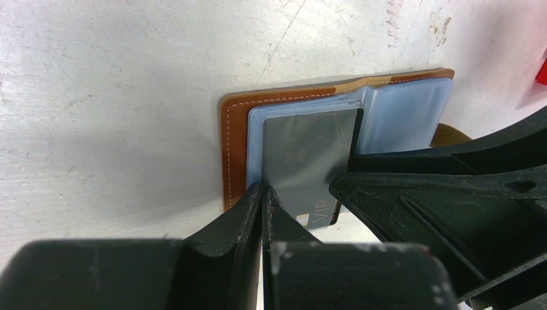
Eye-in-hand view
* **the black card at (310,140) L/R of the jaws:** right
* **the black card camera distance:** 0.148 metres
